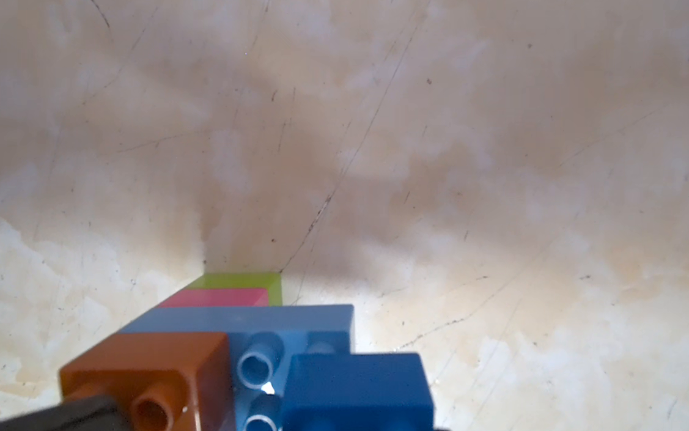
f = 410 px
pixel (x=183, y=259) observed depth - 0.17 m.
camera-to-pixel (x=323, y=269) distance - 0.16 m.
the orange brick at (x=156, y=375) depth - 0.09 m.
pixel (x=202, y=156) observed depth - 0.16 m.
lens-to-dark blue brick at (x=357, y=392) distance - 0.08 m.
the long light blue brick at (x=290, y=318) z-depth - 0.12 m.
